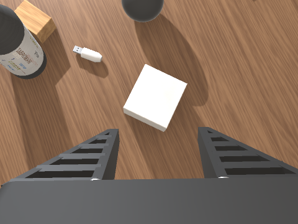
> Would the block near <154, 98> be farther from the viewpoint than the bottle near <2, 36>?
yes
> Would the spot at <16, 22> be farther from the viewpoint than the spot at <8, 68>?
no
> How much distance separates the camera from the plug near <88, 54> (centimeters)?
38.3
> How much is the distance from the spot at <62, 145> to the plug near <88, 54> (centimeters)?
12.3
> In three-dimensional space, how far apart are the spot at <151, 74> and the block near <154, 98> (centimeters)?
3.0
